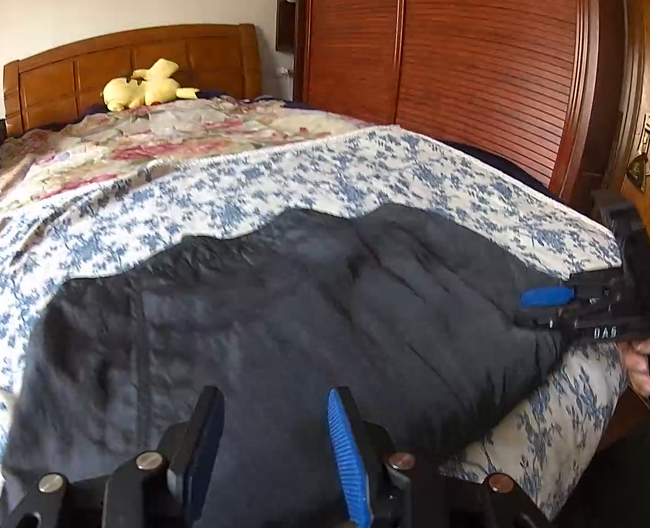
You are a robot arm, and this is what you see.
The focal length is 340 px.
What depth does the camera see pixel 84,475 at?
Roughly 0.116 m from the viewpoint.
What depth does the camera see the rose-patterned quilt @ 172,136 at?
Roughly 1.058 m from the viewpoint.
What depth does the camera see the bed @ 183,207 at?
Roughly 0.524 m from the viewpoint.
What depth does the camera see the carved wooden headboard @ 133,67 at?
Roughly 1.358 m from the viewpoint.
